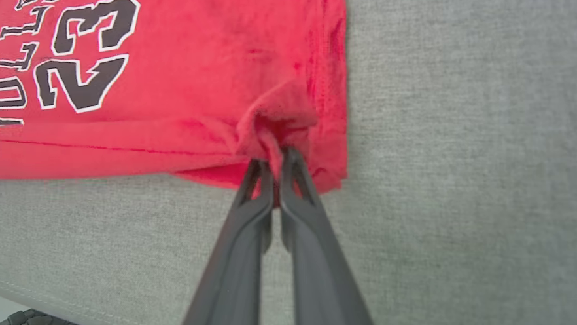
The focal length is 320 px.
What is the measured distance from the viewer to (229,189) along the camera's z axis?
17.2 cm

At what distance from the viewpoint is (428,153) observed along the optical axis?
0.148m

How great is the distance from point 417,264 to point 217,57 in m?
0.145

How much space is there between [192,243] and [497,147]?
6.13 inches

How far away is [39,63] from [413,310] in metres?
0.292

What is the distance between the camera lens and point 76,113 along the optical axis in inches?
7.98

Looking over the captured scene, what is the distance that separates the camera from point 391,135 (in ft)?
0.500

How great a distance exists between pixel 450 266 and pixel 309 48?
0.394 feet

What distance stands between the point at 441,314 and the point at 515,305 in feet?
0.093

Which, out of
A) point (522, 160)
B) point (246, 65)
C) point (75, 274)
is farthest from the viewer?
point (75, 274)

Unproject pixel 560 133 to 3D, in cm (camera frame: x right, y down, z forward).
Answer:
(11.2, -1.2, 13.5)

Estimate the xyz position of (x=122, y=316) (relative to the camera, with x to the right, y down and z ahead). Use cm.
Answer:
(-9.7, 9.0, 18.8)

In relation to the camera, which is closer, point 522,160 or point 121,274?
point 522,160

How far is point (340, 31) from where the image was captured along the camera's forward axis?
164 millimetres

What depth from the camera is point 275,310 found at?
155 mm

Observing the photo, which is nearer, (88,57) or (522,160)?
(522,160)

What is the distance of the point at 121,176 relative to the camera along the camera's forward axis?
194mm

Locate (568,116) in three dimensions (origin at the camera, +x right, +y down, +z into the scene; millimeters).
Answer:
(116, -19, 135)

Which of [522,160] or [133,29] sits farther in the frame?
[133,29]

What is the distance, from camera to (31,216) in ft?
0.713

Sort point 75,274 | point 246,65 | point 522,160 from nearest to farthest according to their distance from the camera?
point 522,160 → point 246,65 → point 75,274

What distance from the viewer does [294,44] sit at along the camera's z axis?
168 millimetres

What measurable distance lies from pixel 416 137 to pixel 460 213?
37mm
